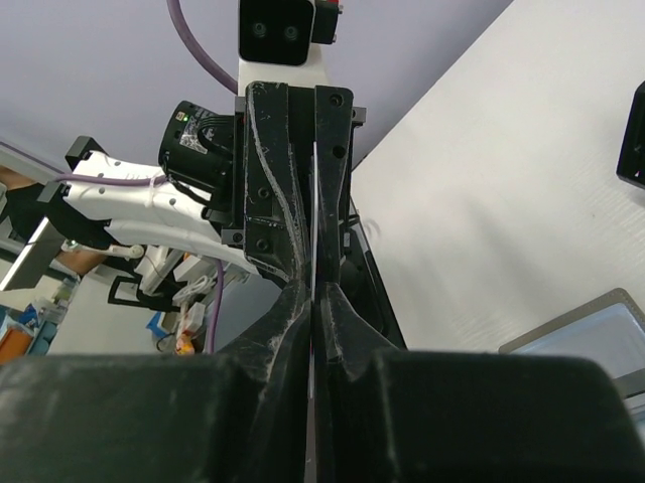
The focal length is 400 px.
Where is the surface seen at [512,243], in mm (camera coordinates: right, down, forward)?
(180, 4, 369)

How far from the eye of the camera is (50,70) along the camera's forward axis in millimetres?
568

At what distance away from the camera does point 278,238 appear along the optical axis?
0.705 feet

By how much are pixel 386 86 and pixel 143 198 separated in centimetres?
45.4

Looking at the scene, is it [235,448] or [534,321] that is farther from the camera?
[534,321]

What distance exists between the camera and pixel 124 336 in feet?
8.77

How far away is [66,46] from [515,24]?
617 mm

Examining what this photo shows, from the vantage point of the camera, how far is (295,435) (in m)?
0.06

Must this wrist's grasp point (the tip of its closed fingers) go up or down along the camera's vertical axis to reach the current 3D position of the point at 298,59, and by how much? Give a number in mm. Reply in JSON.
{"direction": "up", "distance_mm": 126}

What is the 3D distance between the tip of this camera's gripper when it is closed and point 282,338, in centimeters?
6.4

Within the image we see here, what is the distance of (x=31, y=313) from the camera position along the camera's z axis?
2.47 meters

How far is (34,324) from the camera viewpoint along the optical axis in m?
2.42

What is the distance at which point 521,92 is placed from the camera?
0.45 metres

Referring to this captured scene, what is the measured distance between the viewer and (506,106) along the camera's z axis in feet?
1.51

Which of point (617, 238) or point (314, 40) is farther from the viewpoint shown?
point (617, 238)

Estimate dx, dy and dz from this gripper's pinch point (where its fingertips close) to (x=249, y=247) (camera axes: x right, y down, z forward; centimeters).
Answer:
(-3.7, -1.4, 7.1)

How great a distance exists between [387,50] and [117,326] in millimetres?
2710

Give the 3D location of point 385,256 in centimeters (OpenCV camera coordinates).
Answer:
(8.4, 2.3, 50.5)

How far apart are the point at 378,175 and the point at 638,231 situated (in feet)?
1.19

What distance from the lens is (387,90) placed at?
672 mm

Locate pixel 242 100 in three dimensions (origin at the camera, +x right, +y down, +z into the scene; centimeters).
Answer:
(-4.5, -8.0, 22.9)

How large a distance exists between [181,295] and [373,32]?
0.75 m

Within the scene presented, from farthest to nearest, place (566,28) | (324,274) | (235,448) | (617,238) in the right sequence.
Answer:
(566,28), (617,238), (324,274), (235,448)

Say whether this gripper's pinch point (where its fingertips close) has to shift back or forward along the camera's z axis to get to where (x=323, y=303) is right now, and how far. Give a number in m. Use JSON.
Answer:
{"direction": "back", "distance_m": 0.038}

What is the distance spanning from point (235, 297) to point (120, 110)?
1.335ft

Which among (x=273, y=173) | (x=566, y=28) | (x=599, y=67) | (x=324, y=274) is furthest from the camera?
(x=566, y=28)

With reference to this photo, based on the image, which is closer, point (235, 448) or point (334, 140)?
point (235, 448)
